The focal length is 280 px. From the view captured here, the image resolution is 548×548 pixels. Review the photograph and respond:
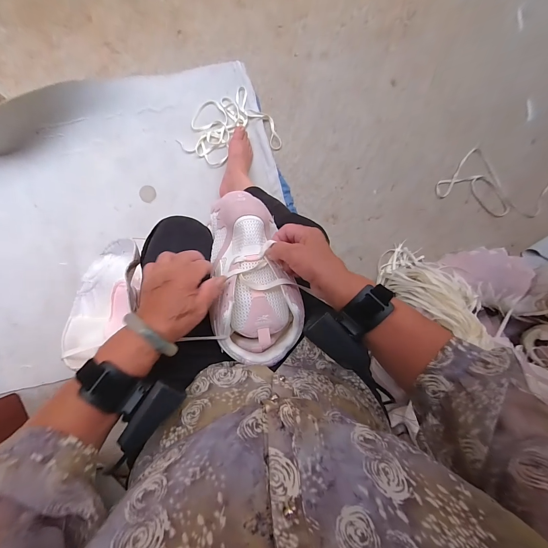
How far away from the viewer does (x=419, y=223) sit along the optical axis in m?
0.919

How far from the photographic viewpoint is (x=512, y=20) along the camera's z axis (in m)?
0.980

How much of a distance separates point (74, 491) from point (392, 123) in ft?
3.568

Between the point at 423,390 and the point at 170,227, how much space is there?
0.365 metres

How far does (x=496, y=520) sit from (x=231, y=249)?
1.137 feet

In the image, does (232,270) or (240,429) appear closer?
(240,429)

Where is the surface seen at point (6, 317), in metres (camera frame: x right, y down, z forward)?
(-0.711, 0.117, 0.675)

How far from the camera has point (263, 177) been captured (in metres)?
0.835

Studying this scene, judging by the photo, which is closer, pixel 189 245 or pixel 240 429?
pixel 240 429

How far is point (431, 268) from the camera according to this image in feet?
2.549

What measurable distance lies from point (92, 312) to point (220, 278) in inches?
11.25

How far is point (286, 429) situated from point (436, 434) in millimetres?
158

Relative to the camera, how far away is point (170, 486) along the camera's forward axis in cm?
18.6

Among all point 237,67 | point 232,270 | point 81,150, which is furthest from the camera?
point 237,67

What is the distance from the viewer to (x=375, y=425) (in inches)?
12.72

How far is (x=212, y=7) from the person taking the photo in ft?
2.841

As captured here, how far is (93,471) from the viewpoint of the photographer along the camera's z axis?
0.231 meters

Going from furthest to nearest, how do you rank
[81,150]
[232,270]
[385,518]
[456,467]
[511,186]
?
[511,186] > [81,150] > [232,270] > [456,467] > [385,518]

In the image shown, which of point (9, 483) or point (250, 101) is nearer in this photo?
point (9, 483)

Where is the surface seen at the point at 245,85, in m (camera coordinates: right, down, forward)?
(-0.092, -0.556, 0.838)

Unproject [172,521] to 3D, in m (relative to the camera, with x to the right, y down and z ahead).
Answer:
(-0.065, 0.157, 0.166)

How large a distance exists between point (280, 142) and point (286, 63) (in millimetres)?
252

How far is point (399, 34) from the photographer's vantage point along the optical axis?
91.8 cm
